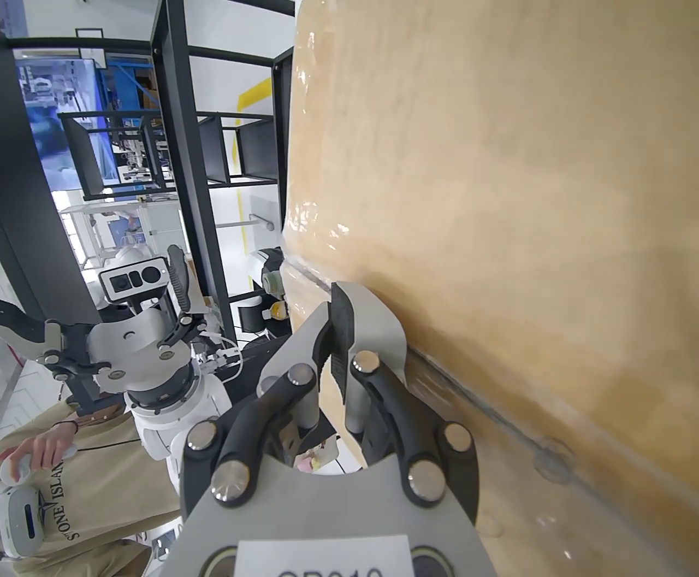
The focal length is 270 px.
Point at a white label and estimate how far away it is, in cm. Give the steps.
Position in the image: (367, 555)
Edges: (236, 555), (410, 555)
Size in pixels = 410 - 236 = 174 px
Actual size ~ 3.1 cm
Distance = focal length * actual size / size in pixels = 270 * 3.1 / 174 = 4.8 cm
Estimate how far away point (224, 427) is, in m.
0.07
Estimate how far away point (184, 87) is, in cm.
41.2
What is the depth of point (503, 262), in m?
0.07
